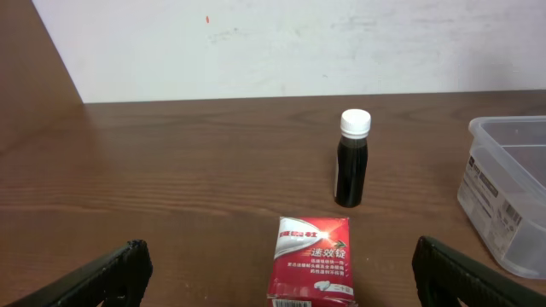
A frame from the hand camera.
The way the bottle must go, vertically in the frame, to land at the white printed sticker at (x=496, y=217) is down.
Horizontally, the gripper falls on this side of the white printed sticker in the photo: left
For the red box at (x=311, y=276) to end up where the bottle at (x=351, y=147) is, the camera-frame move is 5 cm to the right, 9 cm up and 9 cm forward.
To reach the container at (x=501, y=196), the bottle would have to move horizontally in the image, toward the right.
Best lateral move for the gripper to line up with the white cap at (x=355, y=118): right.
